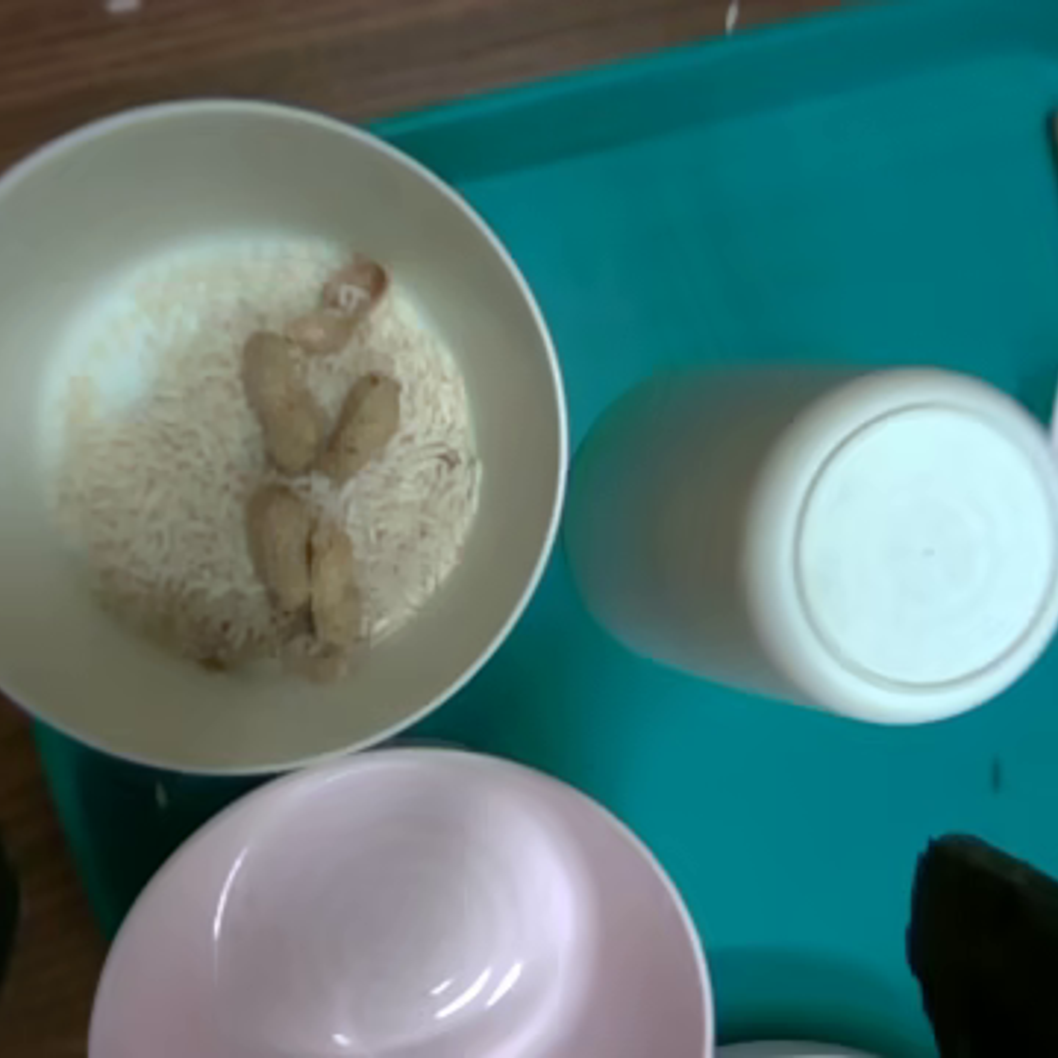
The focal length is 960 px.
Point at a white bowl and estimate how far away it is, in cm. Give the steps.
Pixel: (174, 174)
Endpoints: (224, 101), (224, 771)
Size in pixels = 771 - 101 = 670 px
Actual size ≈ 12.0 cm
Depth = focal length * actual size / size in pixels = 960 * 12.0 / 670 = 17.2 cm
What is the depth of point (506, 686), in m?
0.230
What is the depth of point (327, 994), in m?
0.223
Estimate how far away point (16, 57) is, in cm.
20.8
